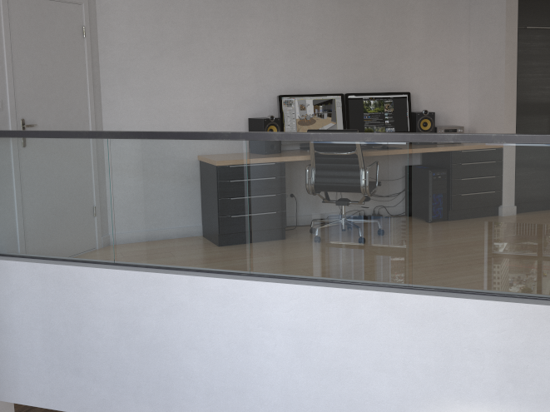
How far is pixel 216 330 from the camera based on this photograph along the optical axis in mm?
4692

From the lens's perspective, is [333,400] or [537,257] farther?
[333,400]

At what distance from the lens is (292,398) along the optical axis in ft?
14.9

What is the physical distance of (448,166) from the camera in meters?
4.03

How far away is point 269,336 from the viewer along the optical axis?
14.9 ft

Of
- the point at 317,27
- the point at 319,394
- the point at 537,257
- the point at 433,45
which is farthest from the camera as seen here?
the point at 433,45

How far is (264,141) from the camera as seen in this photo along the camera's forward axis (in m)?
4.46

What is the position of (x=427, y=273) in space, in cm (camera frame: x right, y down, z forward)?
(87, 39, 418)

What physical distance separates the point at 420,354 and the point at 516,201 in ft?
3.34

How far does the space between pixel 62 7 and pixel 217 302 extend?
286 cm

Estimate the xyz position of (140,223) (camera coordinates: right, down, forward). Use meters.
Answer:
(-0.88, 0.11, 4.92)

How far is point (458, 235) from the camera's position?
4.07 m

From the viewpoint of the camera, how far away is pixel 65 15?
19.6ft

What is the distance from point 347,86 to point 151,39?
6.47 ft

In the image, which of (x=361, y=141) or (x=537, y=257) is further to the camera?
(x=361, y=141)

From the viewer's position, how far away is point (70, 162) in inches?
199

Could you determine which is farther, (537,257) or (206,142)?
(206,142)

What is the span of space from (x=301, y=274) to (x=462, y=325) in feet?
3.34

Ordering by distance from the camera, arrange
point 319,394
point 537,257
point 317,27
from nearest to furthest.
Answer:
point 537,257 < point 319,394 < point 317,27

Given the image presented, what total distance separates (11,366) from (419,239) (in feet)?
10.3

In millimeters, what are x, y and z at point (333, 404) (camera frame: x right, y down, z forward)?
(351, 1190, 4443)

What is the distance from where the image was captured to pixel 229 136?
4.53 metres

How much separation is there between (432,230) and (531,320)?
2.35ft
